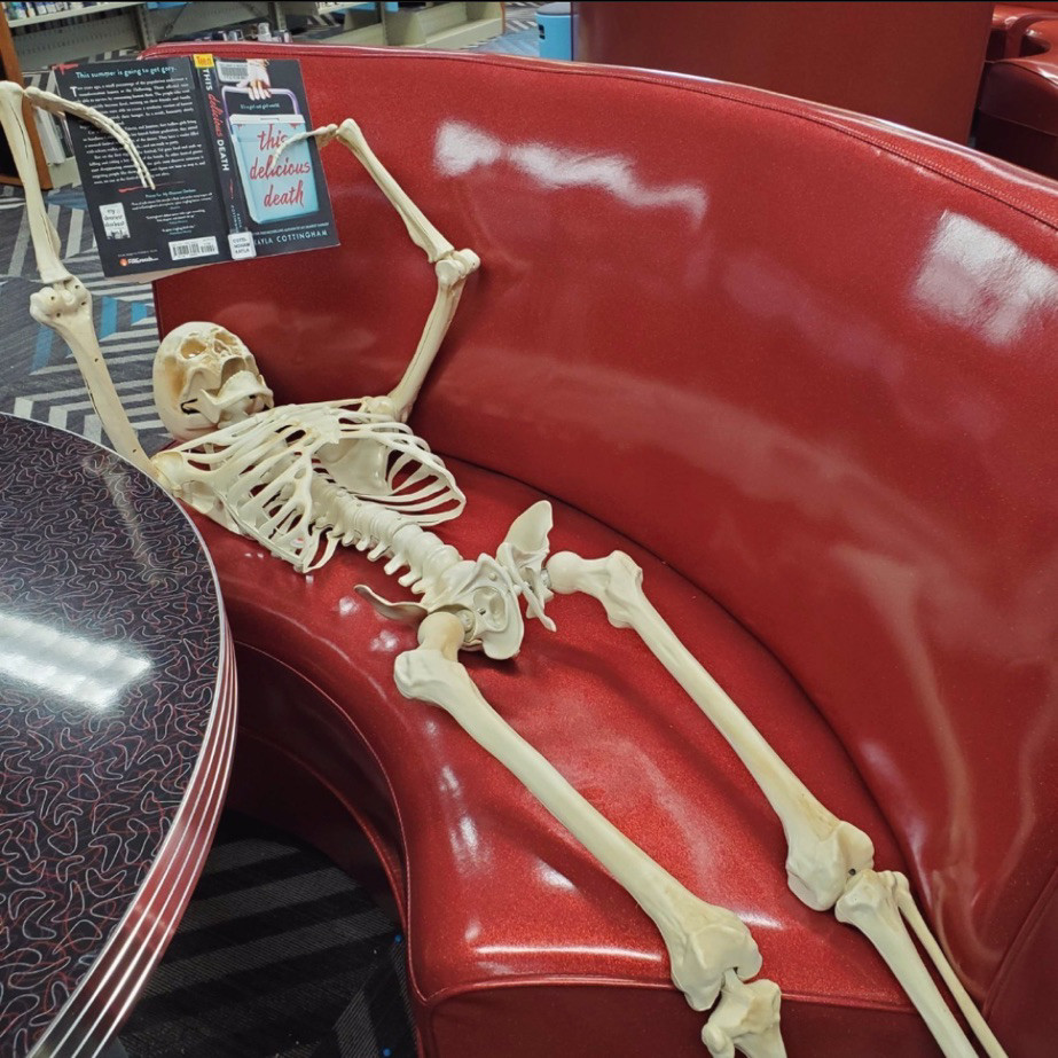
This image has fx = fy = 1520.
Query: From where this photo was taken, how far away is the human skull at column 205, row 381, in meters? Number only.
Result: 1.777
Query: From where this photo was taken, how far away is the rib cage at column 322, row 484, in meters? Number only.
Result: 1.722
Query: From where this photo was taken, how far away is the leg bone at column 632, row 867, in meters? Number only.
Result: 1.301
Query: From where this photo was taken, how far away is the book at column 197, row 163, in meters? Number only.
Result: 1.686
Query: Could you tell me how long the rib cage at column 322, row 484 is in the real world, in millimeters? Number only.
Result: 351
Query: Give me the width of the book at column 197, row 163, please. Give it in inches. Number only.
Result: 11.7
